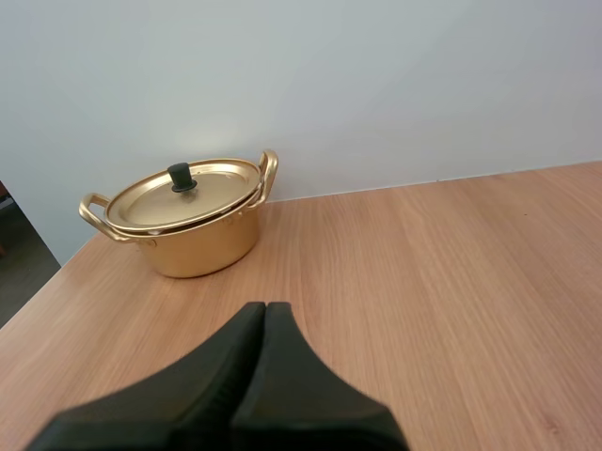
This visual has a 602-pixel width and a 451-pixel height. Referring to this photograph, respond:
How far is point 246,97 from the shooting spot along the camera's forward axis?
43.6cm

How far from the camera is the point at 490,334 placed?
26.9 cm

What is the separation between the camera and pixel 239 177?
1.382 ft

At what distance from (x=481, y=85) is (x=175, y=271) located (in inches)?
15.81

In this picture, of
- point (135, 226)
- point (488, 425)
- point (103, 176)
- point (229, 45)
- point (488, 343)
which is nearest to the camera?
point (488, 425)

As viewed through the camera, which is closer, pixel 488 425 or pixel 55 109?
pixel 488 425

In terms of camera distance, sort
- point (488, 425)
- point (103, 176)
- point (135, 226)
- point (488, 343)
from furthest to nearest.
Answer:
point (103, 176)
point (135, 226)
point (488, 343)
point (488, 425)

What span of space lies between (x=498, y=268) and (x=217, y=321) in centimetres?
25.7

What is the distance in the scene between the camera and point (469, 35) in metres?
0.393

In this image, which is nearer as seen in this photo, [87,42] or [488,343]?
[488,343]

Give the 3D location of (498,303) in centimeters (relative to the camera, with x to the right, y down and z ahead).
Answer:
(15.4, 6.3, 29.3)

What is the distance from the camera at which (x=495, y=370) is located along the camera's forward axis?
24.4 centimetres

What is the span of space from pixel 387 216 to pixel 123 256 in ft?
1.086

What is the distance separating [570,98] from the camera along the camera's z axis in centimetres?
42.5

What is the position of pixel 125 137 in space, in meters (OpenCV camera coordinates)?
(-0.235, -0.112, 0.469)

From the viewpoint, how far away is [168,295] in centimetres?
37.5

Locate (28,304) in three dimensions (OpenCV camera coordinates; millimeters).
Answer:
(-310, 90, 403)

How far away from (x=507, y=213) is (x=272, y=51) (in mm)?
315

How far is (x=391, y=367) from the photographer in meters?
0.260

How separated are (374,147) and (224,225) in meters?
0.221

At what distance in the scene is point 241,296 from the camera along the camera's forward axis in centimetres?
35.5

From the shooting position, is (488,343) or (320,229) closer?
(488,343)

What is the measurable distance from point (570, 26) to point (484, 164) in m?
0.166
